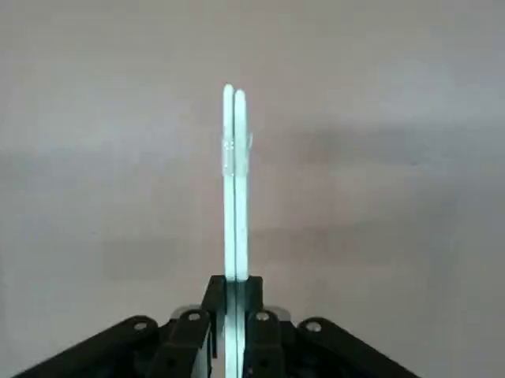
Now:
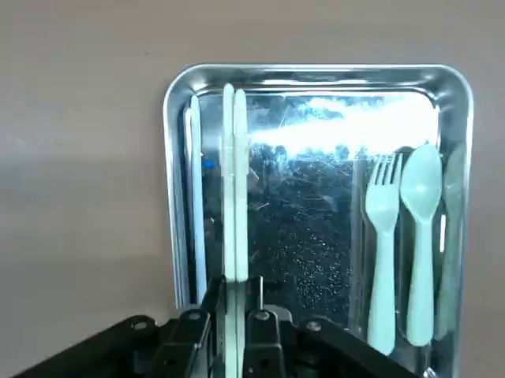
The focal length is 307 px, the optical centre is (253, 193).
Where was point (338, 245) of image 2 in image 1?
out of view
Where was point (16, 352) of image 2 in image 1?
[430, 312]
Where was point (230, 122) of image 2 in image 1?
moved
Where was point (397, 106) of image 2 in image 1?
out of view
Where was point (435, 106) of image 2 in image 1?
out of view
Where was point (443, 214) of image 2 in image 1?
out of view
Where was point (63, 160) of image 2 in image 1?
[489, 160]
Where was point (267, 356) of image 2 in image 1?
on the gripper
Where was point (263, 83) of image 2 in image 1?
out of view
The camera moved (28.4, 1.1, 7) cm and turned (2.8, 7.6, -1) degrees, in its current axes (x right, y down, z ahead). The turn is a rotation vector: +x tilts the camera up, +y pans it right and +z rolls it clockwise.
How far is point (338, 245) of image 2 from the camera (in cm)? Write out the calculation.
In image 1: out of view, so can't triangulate
Depth ≈ 22.6 cm
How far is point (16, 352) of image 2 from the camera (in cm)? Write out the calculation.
In image 1: (430, 312)
Lens distortion: small
With the camera's turn undone = (430, 312) rotated by (-2.8, -7.6, 1) degrees = (380, 324)
Shift in x = 380 - 16 = 364 px
Pixels from centre = 380 - 253 = 127 px
Depth = (focal length × move right - pixels from centre × move ahead) / shift = (307 × 28.4 - 127 × 7) / 364 = (8718.8 - 889) / 364 = 7829.8 / 364 = 21.5 cm
